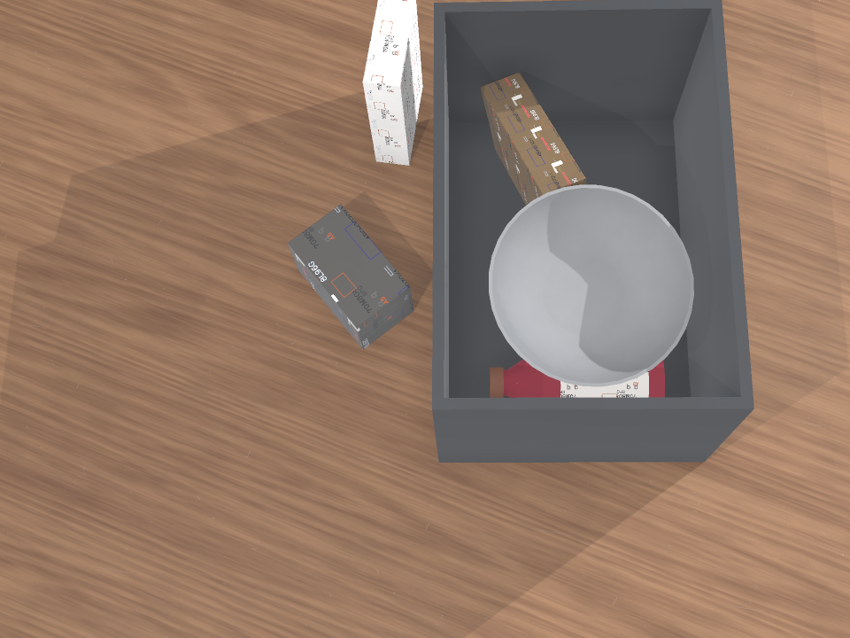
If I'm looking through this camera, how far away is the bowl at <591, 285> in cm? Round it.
roughly 109cm
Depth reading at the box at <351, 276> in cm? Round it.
roughly 118cm
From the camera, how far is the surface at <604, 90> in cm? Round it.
roughly 124cm
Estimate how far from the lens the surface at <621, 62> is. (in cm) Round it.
roughly 118cm
